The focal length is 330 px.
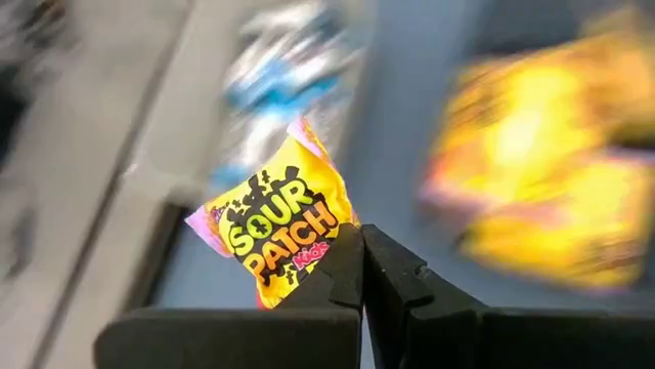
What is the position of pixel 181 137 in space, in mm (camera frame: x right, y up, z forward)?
(-114, 39, 252)

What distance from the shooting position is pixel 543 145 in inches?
6.95

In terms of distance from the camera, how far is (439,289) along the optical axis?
0.064 meters

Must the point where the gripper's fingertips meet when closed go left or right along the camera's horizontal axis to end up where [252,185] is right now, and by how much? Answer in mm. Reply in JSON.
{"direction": "left", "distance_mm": 36}

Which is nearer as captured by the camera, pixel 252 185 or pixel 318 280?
pixel 318 280

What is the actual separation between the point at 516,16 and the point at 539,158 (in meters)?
0.122

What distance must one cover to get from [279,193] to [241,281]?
0.190 m

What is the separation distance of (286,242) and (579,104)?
180mm

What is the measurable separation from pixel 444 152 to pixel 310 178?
0.133m

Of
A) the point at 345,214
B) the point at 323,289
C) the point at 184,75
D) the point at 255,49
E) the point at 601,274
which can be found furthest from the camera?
the point at 255,49

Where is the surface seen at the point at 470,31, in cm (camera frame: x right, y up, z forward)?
(11.2, 12.6, 26.4)

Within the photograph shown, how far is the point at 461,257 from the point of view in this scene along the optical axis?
0.754 ft

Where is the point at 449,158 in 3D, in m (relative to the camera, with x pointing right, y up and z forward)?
(0.075, 0.019, 0.207)

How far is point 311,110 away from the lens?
256mm

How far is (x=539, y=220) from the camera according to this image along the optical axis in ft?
0.582

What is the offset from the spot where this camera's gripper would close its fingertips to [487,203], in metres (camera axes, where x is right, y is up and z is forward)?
(0.080, 0.010, 0.080)

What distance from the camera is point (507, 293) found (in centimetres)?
21.6

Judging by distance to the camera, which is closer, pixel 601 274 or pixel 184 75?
pixel 601 274

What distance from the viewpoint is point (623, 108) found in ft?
0.580

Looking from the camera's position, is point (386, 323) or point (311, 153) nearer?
point (386, 323)

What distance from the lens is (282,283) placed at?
10.9 centimetres

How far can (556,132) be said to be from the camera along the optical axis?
0.178 meters

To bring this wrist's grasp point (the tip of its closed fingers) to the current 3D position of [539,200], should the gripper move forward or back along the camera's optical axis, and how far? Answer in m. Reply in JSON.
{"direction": "forward", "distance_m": 0.067}

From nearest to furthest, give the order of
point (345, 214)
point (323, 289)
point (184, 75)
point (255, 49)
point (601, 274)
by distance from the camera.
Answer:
point (323, 289) → point (345, 214) → point (601, 274) → point (184, 75) → point (255, 49)

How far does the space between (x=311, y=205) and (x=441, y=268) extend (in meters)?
0.159

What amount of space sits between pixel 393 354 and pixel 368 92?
0.239 m

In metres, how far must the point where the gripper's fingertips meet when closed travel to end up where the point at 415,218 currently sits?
0.146
